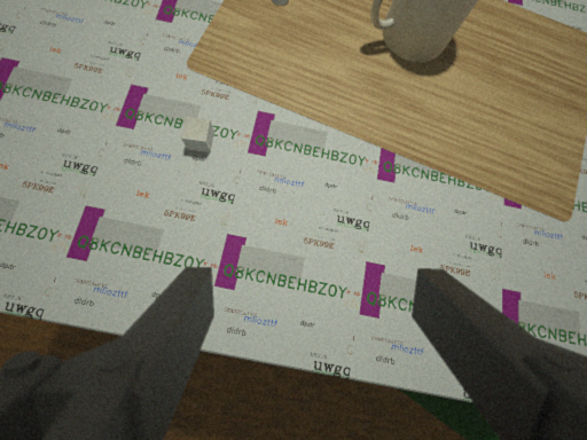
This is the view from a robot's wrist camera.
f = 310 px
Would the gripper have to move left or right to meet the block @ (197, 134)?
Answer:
left
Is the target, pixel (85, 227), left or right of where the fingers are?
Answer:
left
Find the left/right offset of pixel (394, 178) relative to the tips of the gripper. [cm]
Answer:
right 12.3 centimetres
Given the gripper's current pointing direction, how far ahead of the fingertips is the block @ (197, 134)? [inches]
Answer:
about 10.4 inches
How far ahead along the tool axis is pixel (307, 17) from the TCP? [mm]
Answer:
about 384 millimetres
